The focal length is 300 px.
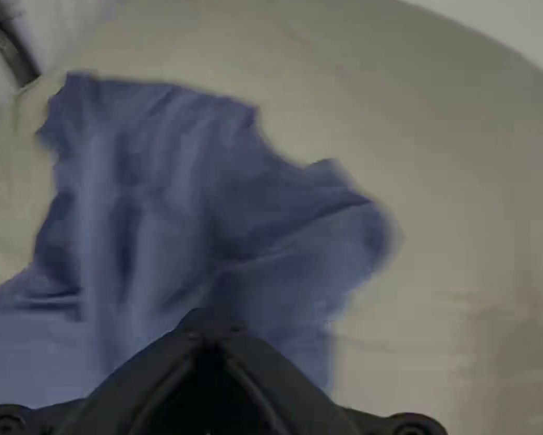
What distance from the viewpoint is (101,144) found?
13.60 inches

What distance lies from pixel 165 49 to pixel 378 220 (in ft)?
1.484

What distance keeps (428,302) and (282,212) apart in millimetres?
199

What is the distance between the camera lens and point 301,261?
0.284m

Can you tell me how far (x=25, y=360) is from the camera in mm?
224

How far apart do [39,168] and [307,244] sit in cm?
37.2

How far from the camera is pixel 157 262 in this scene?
0.281 metres

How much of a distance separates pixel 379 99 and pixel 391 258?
10.27 inches

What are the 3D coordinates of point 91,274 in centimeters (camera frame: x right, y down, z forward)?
(-18.4, 6.4, 26.5)

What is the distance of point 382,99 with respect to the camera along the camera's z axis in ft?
1.434

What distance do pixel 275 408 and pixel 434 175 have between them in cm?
40.6

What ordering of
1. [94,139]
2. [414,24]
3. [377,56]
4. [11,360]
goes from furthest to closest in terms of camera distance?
1. [414,24]
2. [377,56]
3. [94,139]
4. [11,360]

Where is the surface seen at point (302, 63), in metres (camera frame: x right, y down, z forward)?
(0.061, -0.259, 0.458)

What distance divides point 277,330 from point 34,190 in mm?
355

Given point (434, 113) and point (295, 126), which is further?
point (434, 113)

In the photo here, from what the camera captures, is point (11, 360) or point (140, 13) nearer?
point (11, 360)

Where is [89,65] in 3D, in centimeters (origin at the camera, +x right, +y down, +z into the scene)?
(-33.1, -28.2, 42.4)

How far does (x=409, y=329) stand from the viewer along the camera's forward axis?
0.292m

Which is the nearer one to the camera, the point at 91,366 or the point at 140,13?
the point at 91,366

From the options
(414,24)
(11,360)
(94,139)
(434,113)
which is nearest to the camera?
(11,360)

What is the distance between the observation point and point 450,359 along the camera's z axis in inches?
11.04

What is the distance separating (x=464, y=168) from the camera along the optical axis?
1.301 feet

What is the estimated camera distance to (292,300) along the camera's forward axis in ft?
0.897
